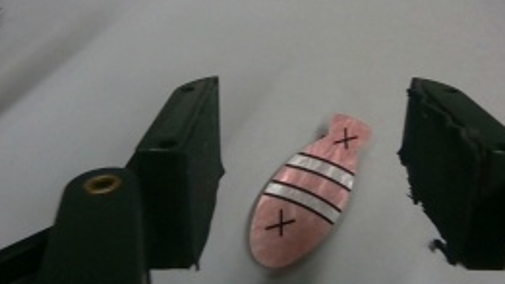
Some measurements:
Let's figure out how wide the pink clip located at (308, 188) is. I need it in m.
It measures about 0.025 m.
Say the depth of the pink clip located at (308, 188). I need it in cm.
Maybe 13.6 cm.
